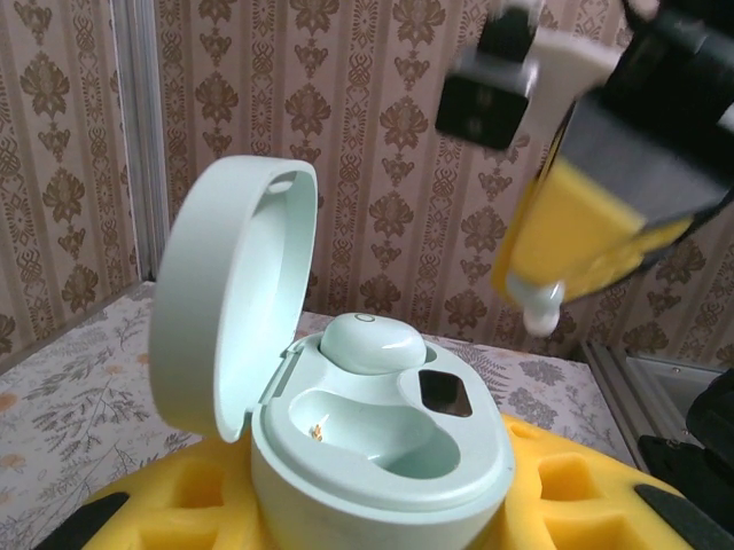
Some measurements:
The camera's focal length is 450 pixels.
How far away from the viewer does the surface at [453, 53] sit? Round it. Say it as you would aloud. Answer: fifty-nine centimetres
How far away from the viewer does the surface at [341, 111] sit? Round it. Say it as you would aloud. Answer: sixty-four centimetres
How far away from the viewer does the surface at [102, 163] sit? Round it. Say it as you would aloud. Answer: sixty-four centimetres
How far away from the viewer does the surface at [37, 244] sit? Round it. Say it as you would aloud. Answer: fifty-six centimetres
How far away from the viewer does the surface at [613, 329] sit? Round it. Say it as you would aloud. Answer: sixty-nine centimetres
How far away from the viewer does the surface at [447, 306] sit? Round it. Say it as you would aloud. Answer: seventy-two centimetres
How far from the surface at [341, 111] is the surface at [37, 244]? Round it. Say it as you would aloud. Answer: forty-three centimetres
